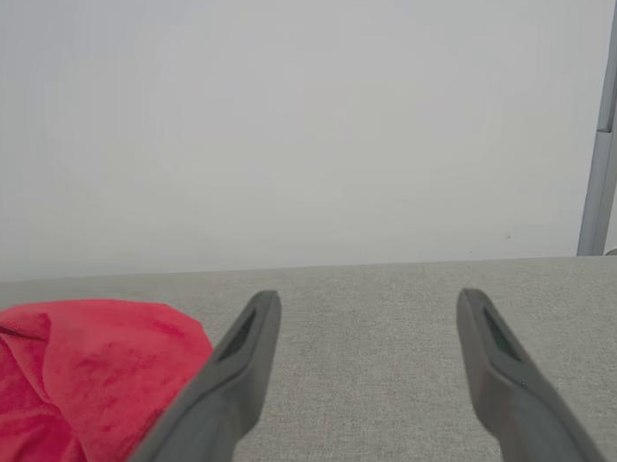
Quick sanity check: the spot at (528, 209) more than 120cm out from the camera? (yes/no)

No

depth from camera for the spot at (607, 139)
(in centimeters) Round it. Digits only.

58

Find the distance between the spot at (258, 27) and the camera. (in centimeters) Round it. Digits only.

54

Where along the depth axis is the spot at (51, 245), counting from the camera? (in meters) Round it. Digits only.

0.72

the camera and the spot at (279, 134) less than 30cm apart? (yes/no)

No

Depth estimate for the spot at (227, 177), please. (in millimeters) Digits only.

631

